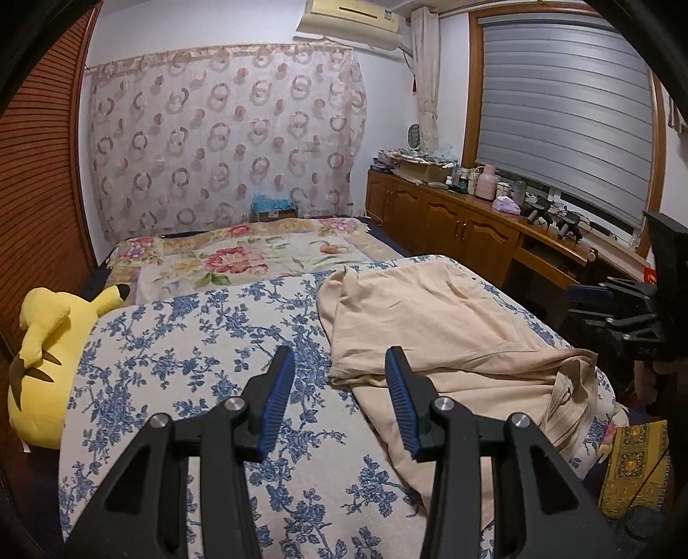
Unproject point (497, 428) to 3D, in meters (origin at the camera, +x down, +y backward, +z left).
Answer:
(0.047, -0.067, -0.051)

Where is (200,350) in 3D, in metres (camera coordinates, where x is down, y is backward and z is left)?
(0.076, -0.271, 0.164)

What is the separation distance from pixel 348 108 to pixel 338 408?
228.1 cm

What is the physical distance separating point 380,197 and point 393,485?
2.25m

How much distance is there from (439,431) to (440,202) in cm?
173.4

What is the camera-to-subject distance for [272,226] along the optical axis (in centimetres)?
139.5

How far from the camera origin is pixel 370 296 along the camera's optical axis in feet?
1.25

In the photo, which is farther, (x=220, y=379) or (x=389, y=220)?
(x=389, y=220)

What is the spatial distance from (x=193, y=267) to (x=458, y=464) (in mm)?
1151

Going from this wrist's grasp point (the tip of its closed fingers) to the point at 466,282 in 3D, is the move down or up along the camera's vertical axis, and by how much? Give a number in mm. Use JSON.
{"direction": "up", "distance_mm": 39}

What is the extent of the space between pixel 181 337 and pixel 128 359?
8.0 centimetres

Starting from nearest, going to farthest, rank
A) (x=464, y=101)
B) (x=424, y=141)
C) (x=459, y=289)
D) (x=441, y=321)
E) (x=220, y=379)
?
(x=220, y=379) < (x=441, y=321) < (x=459, y=289) < (x=464, y=101) < (x=424, y=141)

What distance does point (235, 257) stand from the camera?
1099 mm

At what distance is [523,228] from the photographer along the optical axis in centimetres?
108.1

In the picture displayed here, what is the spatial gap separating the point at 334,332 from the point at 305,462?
15.7 cm

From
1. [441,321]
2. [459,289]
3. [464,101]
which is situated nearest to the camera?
[441,321]

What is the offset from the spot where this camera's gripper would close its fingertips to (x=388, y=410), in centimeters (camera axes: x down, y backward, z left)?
(8.0, -9.2, -4.4)

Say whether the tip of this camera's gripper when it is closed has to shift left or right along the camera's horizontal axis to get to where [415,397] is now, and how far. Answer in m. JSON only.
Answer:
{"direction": "right", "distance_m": 0.025}

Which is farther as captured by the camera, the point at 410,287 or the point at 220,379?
the point at 410,287

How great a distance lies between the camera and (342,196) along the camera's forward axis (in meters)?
2.23

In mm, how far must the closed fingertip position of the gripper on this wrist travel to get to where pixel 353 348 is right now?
157

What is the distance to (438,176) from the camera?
169.2 cm

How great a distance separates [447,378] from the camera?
0.830 ft

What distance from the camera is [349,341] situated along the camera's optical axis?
11.67 inches

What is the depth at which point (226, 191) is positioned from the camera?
6.008ft

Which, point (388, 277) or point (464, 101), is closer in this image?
point (388, 277)

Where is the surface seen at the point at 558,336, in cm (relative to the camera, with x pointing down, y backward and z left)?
(8.5, -32.6, -36.4)
